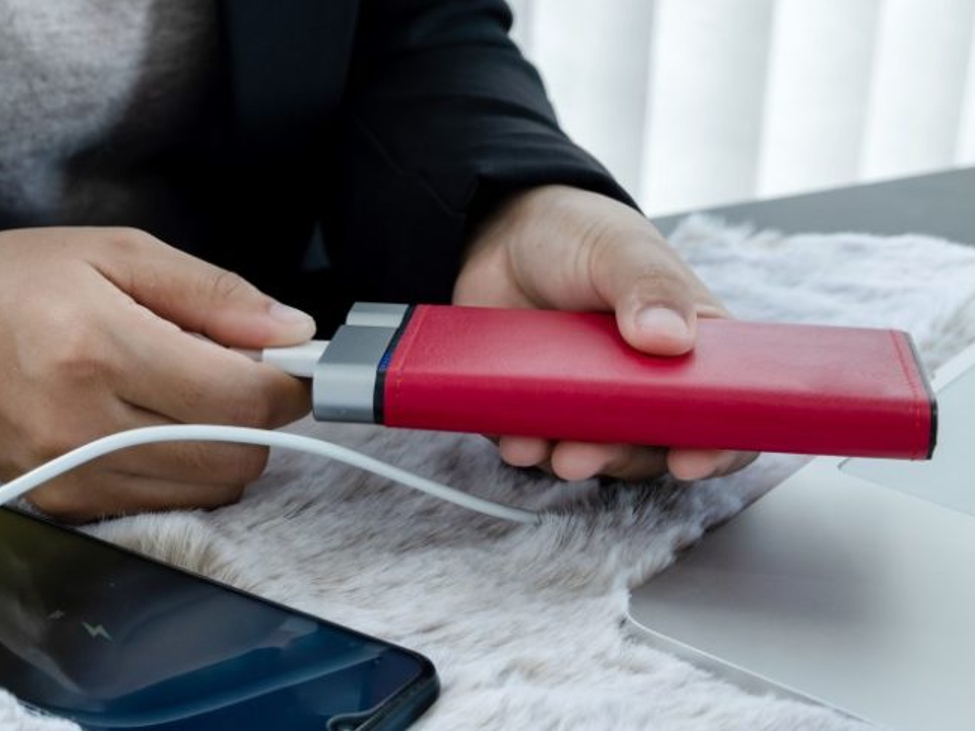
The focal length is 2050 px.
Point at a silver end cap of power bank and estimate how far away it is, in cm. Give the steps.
Position in the image: (355, 363)
Opposite edges: (330, 420), (382, 304)
Span in pixels = sqrt((382 - 330)^2 + (420 - 304)^2) = 127 px
Real span ≈ 3.0 cm
Distance from the camera = focal length * real span / span in pixels = 2050 * 3.0 / 127 = 48.4 cm
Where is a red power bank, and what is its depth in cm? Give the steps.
Position in the image: (629, 384)
Opposite edges: (319, 364), (933, 402)
Span in pixels = sqrt((933 - 319)^2 + (402 - 364)^2) = 615 px
Real span ≈ 14.0 cm
Distance from the camera = focal length * real span / span in pixels = 2050 * 14.0 / 615 = 46.7 cm
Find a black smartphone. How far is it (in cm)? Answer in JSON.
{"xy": [128, 652], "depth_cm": 44.2}
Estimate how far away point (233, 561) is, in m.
0.48
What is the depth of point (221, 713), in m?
0.42
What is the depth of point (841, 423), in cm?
44.5
